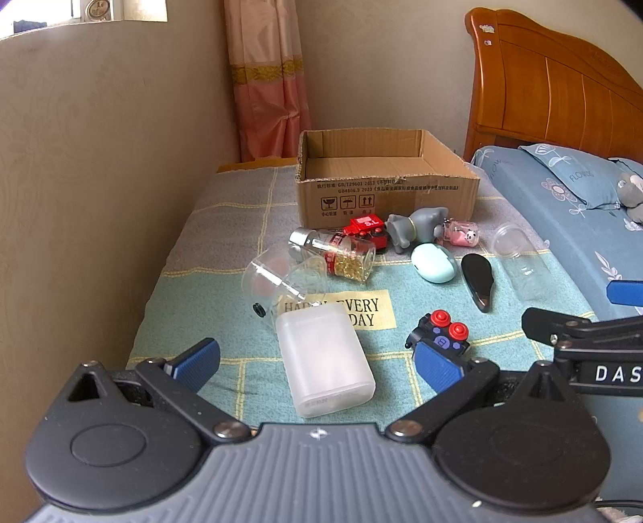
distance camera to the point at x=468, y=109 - 106 cm
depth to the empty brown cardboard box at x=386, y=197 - 37 cm
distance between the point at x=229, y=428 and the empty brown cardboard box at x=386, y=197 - 35 cm
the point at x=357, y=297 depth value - 32 cm
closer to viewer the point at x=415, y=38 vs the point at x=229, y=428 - the point at x=229, y=428
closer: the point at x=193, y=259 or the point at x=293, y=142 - the point at x=193, y=259
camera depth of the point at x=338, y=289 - 33 cm
